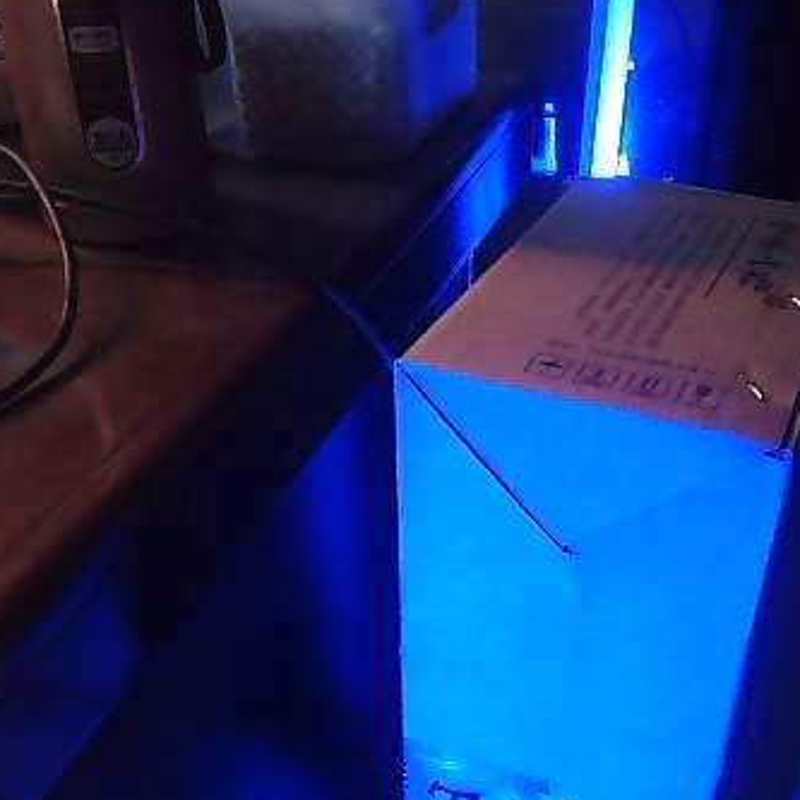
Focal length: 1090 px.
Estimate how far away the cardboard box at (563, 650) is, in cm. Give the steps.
Real size: about 11.2 cm
Edge pixels: (402, 610), (738, 694)
Size in pixels = sqrt((738 - 402)^2 + (694 - 610)^2) = 346 px
Distance = focal length * real size / size in pixels = 1090 * 11.2 / 346 = 35.3 cm
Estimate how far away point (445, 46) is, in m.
0.544
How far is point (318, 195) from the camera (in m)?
0.499
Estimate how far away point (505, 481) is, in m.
0.323
